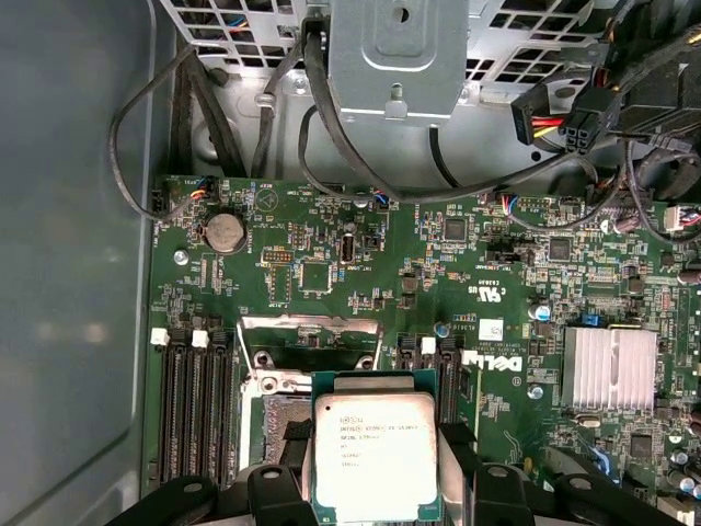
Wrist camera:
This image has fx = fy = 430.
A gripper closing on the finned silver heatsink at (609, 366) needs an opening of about 4.6 cm.
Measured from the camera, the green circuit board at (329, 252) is 23.2 cm away.
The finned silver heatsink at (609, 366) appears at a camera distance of 22.2 cm.
